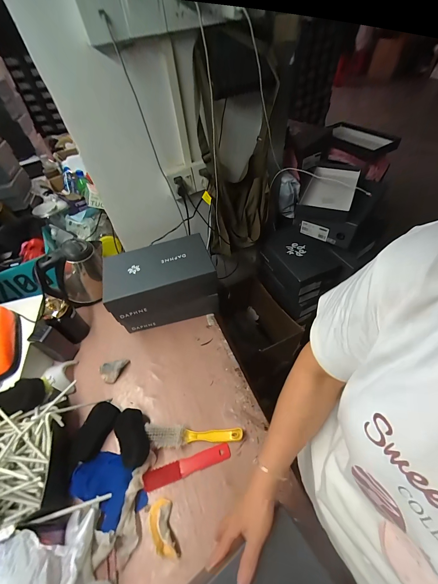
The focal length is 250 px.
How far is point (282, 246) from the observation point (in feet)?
3.283

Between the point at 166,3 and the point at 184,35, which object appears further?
the point at 184,35

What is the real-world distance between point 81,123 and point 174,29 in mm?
299

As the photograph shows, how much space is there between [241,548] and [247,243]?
856mm

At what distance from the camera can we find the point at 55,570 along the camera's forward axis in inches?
14.30

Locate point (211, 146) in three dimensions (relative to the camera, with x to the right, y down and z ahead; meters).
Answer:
(-0.023, -0.416, 0.711)

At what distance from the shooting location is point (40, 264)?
0.683 meters

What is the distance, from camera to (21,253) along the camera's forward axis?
83.0cm

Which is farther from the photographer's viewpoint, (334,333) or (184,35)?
(184,35)

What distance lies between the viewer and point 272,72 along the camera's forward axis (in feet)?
1.991

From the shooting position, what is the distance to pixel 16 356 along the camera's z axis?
24.28 inches

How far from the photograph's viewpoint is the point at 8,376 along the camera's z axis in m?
0.587

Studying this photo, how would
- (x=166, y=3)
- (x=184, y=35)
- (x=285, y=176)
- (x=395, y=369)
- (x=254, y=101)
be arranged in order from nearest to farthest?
1. (x=395, y=369)
2. (x=166, y=3)
3. (x=184, y=35)
4. (x=254, y=101)
5. (x=285, y=176)

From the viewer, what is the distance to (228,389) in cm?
63.9

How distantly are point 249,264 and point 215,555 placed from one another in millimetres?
1051

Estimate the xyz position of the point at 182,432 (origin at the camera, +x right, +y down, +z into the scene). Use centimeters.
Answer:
(-8.2, 32.0, 56.4)

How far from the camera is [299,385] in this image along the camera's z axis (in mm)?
381

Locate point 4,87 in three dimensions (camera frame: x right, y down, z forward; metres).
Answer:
(-1.217, -1.163, 1.410)

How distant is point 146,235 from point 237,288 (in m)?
0.648

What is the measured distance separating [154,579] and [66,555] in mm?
173

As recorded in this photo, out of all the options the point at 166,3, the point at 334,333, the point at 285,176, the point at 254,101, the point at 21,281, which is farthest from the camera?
the point at 285,176

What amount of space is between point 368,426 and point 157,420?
20.32 inches

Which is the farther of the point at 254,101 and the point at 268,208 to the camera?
the point at 268,208
